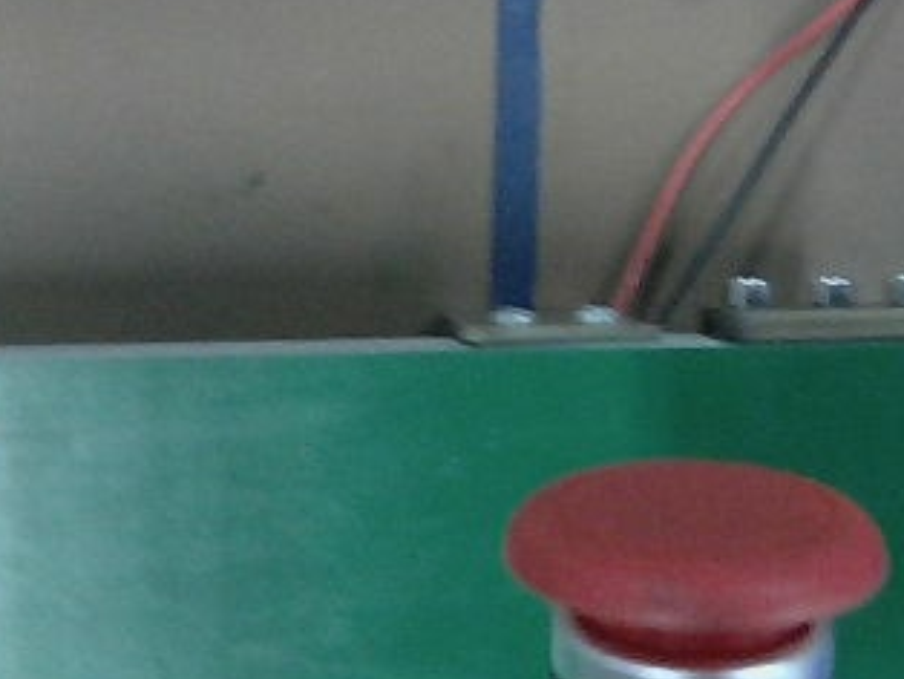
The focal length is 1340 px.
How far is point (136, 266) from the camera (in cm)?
28.4
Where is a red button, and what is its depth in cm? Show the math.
Location: (683, 562)
Opposite edges: (511, 563), (888, 563)
Size in pixels = 888 - 511 = 377 px
Physical size: about 4.1 cm
Depth = focal length * physical size / size in pixels = 1340 * 4.1 / 377 = 14.6 cm
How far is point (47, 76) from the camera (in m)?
0.28
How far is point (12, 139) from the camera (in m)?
0.28
